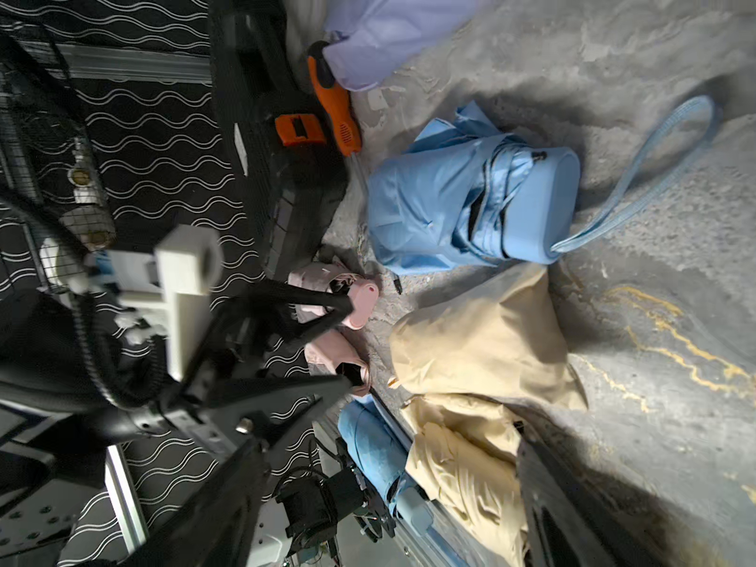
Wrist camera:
how far ahead of the gripper tips is the orange-handled screwdriver at [338, 103] along its axis
(A) 30.4cm (B) 21.6cm
-> A
sideways offset the orange-handled screwdriver at [338, 103] vs gripper
(A) 5.9cm left (B) 5.9cm right
-> A
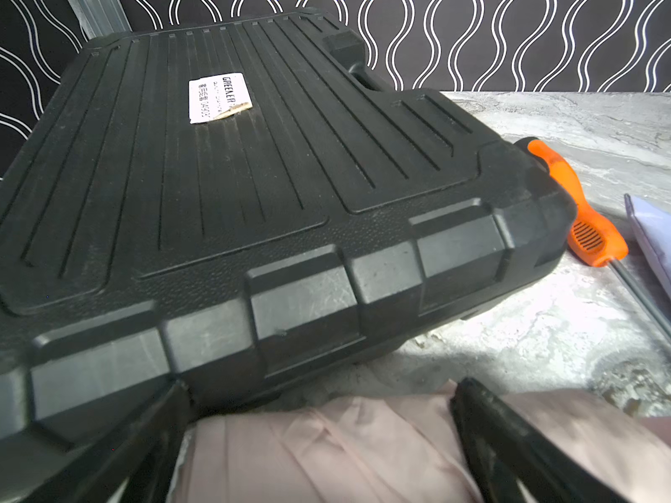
how far ahead of the gripper tips is the screwdriver at [598, 245] along its axis
(A) 25.8cm (B) 15.5cm (C) 9.3cm (D) 5.6cm
-> C
sideways offset the screwdriver at [598, 245] vs gripper
(A) 17.3cm right (B) 17.3cm left
-> A
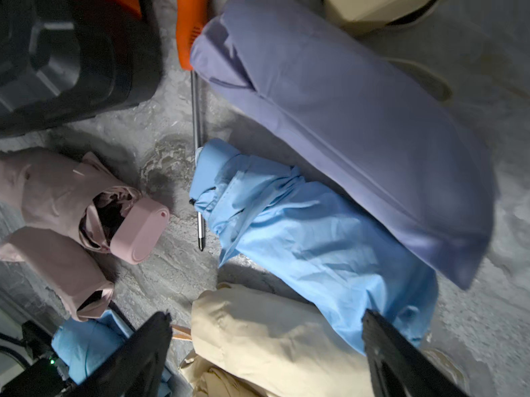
how far ahead of the gripper tips is the limp light blue sleeve at [278, 218] along its axis
(A) 18.7cm (B) 10.1cm (C) 5.4cm
-> C
sideways offset the limp light blue sleeve at [278, 218] vs gripper
-> 0.5cm right
